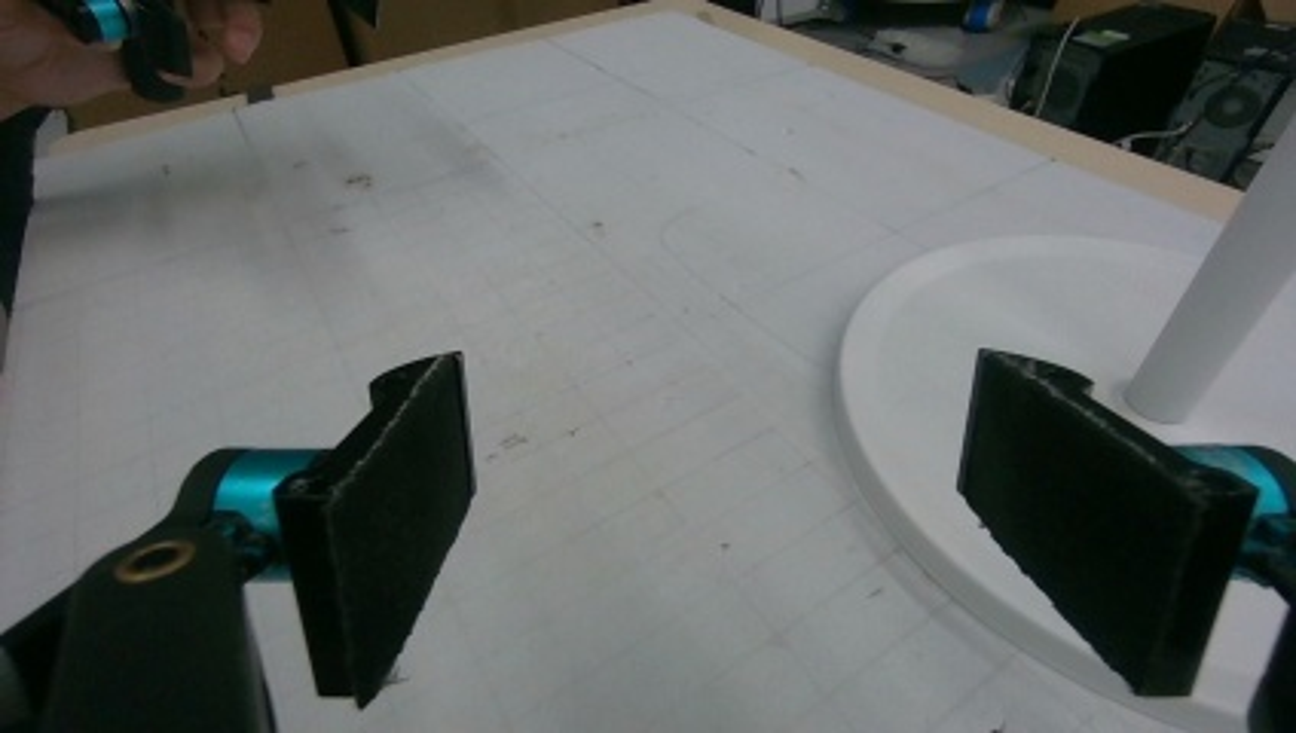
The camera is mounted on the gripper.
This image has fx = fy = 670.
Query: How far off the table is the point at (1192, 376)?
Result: Its height is 0.03 m.
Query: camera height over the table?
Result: It's 0.18 m up.
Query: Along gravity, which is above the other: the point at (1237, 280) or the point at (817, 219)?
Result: The point at (1237, 280) is higher.
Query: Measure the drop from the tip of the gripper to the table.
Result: The drop is 0.10 m.
